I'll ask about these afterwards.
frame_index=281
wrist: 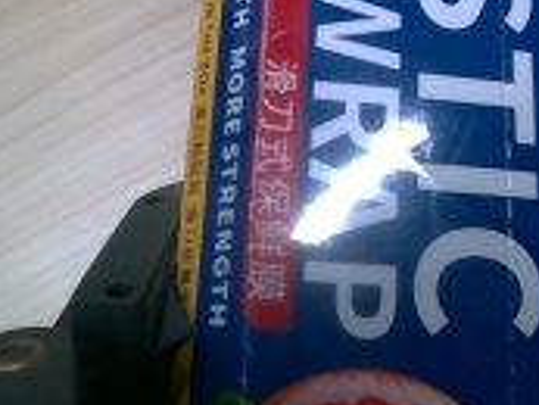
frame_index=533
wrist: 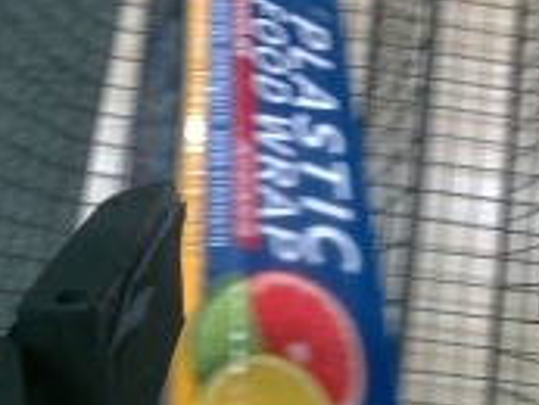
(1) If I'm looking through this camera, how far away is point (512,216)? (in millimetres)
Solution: about 328mm
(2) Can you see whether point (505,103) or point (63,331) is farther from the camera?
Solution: point (505,103)
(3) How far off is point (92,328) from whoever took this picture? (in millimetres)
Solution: about 69mm
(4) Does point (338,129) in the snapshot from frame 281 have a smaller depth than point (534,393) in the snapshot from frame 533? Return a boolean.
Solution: true
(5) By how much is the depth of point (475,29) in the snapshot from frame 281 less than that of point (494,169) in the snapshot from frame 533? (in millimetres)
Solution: 248mm
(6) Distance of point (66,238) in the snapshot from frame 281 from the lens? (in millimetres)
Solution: about 263mm
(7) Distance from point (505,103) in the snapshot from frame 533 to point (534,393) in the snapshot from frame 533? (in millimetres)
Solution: about 141mm
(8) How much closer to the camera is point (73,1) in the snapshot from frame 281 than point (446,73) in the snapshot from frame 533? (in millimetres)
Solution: 65mm
